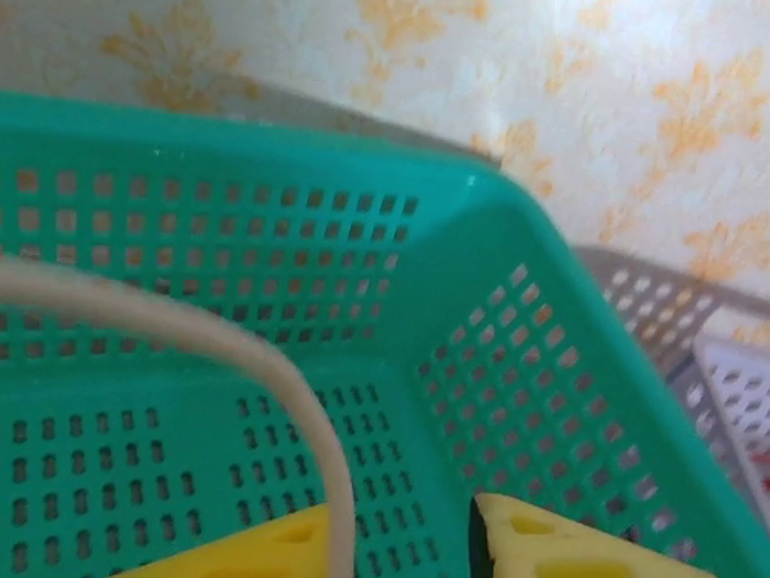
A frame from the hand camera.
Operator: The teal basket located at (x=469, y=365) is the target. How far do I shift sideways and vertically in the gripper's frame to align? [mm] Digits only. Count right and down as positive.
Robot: (26, 67)
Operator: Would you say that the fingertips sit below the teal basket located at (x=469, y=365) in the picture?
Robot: yes
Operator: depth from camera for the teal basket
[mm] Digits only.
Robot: 266
